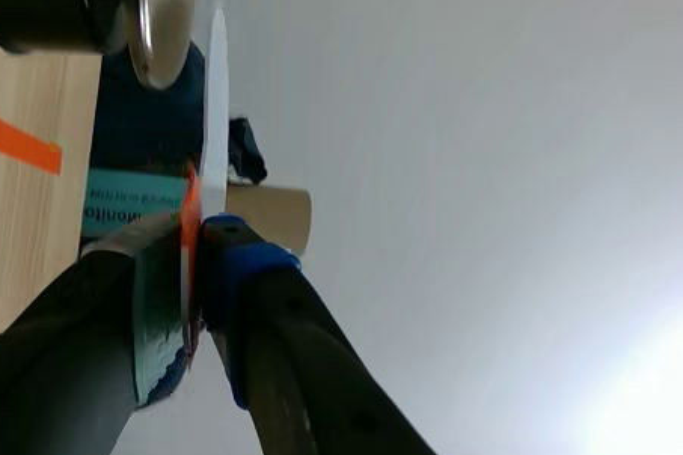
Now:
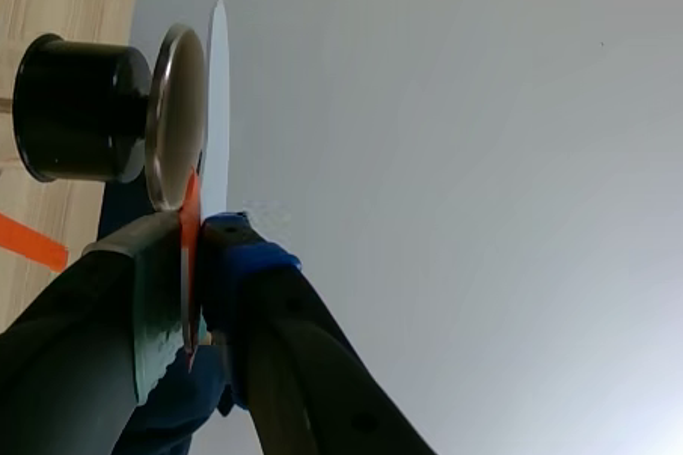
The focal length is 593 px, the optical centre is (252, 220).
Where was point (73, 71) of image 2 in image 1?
out of view
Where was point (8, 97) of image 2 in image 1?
out of view
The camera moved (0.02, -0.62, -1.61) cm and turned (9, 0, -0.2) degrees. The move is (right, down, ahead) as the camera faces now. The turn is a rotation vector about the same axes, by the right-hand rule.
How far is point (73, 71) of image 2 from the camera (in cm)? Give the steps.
Match in image 1: out of view, so can't triangulate
Depth ≈ 14.3 cm
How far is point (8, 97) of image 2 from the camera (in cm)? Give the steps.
Match in image 1: out of view, so can't triangulate
Depth ≈ 14.7 cm
